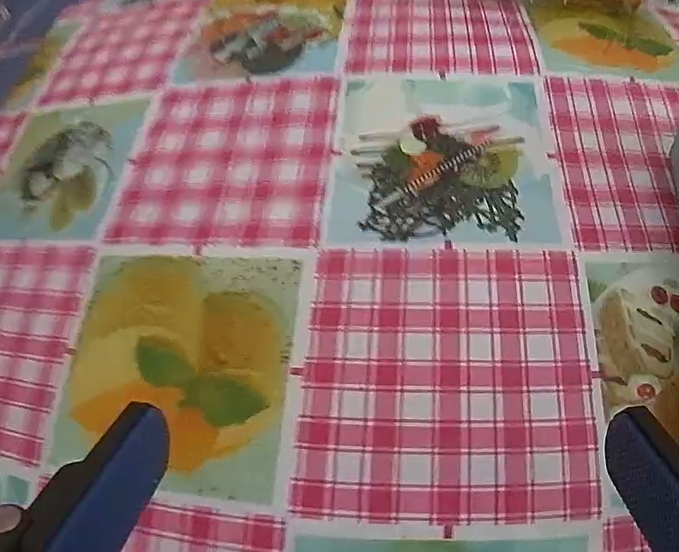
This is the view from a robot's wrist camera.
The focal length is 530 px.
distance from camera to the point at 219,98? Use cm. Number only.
32.0
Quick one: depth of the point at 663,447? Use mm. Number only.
80
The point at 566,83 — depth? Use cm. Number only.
28.6
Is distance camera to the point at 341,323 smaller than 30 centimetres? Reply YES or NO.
YES
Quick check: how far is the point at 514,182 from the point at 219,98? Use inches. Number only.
7.6
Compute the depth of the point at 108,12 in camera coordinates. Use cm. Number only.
40.8
